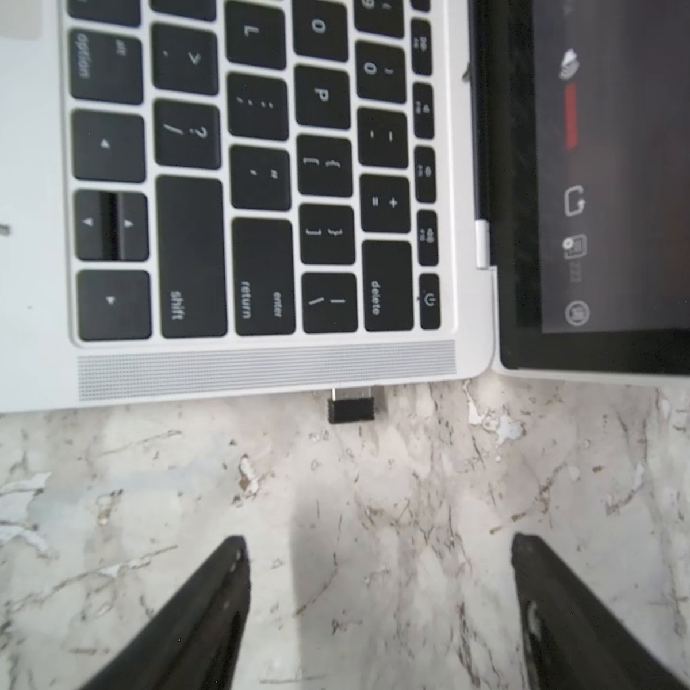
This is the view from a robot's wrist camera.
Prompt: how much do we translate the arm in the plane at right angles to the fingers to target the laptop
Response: left: 66 millimetres, up: 74 millimetres

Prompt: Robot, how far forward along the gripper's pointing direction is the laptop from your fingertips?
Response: 43 millimetres

